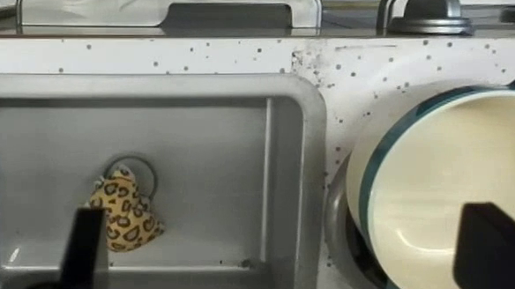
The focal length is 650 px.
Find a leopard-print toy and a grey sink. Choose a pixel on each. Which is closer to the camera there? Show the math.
Leopard-print toy: pixel (126, 211), depth ≈ 47.8 cm
Grey sink: pixel (123, 86), depth ≈ 41.9 cm
Depths: 41.9 < 47.8
Answer: grey sink
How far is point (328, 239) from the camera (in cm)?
44.3
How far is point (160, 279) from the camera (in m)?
0.53
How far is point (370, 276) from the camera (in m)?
0.44
